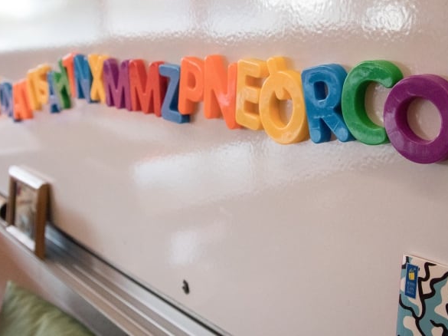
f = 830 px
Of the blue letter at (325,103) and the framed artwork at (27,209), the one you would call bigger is the framed artwork.
